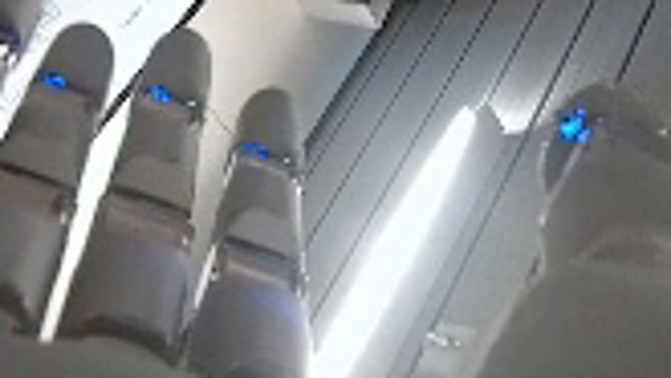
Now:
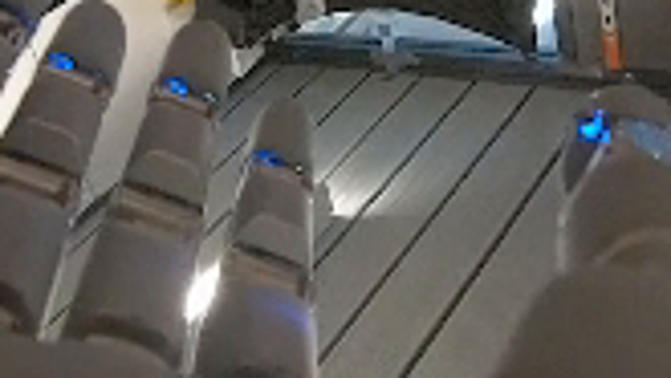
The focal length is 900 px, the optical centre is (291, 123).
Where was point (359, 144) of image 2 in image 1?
[514, 55]
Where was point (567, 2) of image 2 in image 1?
out of view
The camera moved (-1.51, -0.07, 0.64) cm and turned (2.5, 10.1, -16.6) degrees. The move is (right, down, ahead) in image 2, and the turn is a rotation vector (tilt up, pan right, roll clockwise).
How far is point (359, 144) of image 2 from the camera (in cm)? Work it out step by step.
In image 1: (514, 55)
Lens distortion: small
Without the rotation = (514, 55) rotated by (-2.5, -10.1, 16.6) degrees = (357, 137)
Disparity in y = 137 - 144 = -7 px, too small to triangulate
Estimated depth ≈ 272.4 cm
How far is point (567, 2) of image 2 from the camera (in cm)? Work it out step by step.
In image 1: out of view, so can't triangulate
Estimated depth ≈ 265.1 cm
